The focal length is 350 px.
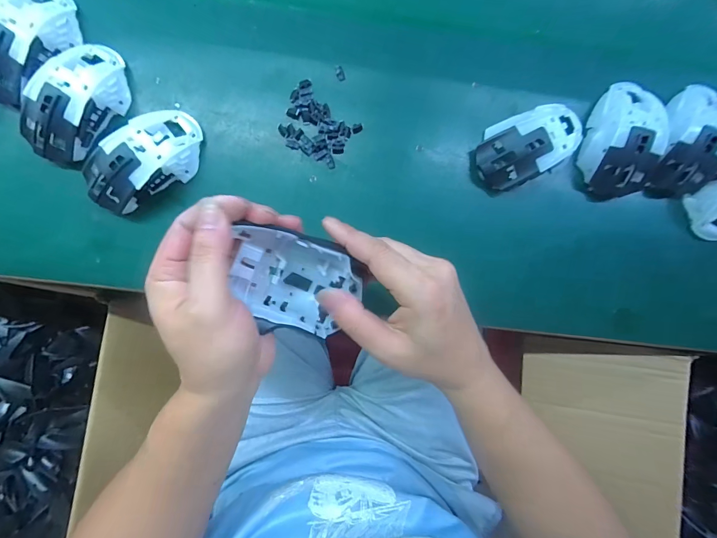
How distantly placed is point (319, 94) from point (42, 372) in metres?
0.542

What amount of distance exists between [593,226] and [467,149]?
16.6cm

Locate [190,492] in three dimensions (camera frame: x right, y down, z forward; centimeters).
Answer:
(-12.8, 17.0, 26.4)

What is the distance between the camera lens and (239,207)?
214 mm

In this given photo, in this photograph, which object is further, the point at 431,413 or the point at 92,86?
the point at 431,413

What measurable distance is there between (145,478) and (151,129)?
29.1cm

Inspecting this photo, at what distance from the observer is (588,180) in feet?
1.211

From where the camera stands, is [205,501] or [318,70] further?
[318,70]

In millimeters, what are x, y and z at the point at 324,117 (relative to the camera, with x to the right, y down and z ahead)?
(-34, -153, 350)

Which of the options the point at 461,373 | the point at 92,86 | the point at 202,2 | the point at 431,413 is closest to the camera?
the point at 461,373

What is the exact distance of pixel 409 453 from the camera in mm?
421

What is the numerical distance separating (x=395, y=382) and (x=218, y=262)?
31.1 cm

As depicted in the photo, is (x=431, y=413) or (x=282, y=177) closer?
(x=282, y=177)

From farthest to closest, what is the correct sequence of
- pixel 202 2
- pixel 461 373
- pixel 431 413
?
pixel 431 413 → pixel 202 2 → pixel 461 373

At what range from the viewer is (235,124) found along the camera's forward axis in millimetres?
348

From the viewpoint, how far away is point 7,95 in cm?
31.5

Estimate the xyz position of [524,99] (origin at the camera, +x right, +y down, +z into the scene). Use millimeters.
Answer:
(178, -182, 372)

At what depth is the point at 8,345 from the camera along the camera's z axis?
500mm

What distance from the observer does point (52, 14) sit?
31.0 centimetres

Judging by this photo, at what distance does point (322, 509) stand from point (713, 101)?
0.577 m

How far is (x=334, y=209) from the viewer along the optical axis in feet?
1.172

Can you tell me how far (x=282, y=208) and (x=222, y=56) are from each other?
0.160 meters

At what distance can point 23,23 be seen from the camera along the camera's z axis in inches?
11.93
